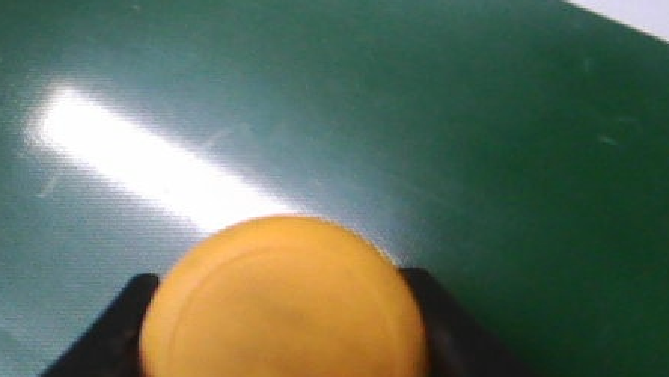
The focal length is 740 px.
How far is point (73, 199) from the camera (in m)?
0.184
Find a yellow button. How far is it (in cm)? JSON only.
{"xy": [284, 337], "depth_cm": 9.0}
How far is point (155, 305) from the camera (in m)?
0.095
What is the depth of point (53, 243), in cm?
18.2
